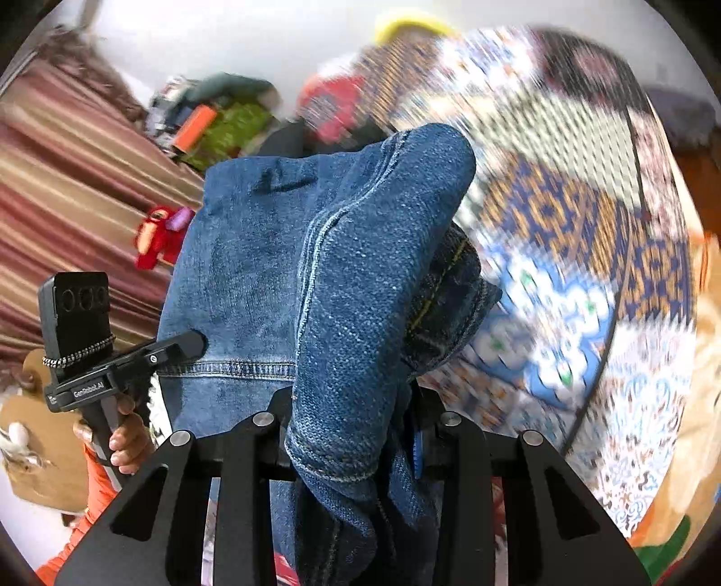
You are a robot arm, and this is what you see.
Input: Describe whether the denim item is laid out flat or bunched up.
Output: The denim item is bunched up and draped over itself.
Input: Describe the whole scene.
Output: A black gripper holds a bunched piece of blue denim above a colourful patchwork-patterned cover. Striped fabric hangs on the left near a small red toy-like item, and a hand with an orange sleeve holds a second black device. A pile of assorted coloured items sits in the blurry background.
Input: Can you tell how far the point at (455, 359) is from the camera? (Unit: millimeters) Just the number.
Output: 231
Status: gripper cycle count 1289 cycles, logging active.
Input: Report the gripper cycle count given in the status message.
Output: The gripper cycle count is 1289 cycles.
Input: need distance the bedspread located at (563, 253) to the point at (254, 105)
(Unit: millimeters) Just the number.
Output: 1727
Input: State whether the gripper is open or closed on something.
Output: Closed on the denim fabric
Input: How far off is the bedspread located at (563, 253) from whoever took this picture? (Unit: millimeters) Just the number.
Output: 204
